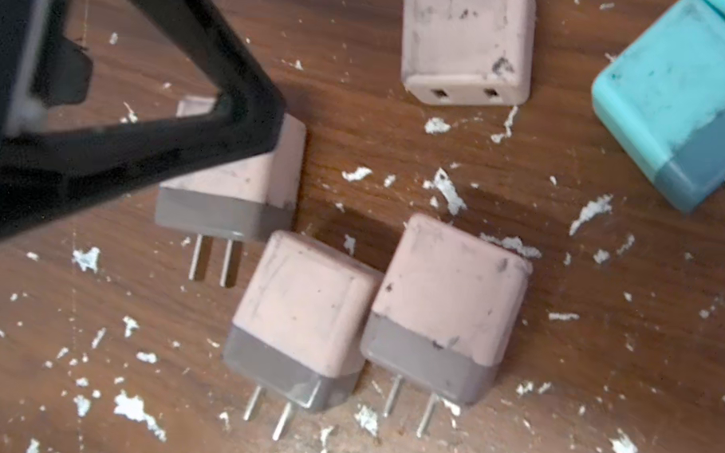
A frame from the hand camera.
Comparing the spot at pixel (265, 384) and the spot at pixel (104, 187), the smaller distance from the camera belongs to the spot at pixel (104, 187).
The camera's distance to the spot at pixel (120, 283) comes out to 245 mm.
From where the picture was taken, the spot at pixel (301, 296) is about 180 mm away.
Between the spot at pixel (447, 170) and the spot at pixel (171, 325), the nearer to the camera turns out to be the spot at pixel (447, 170).
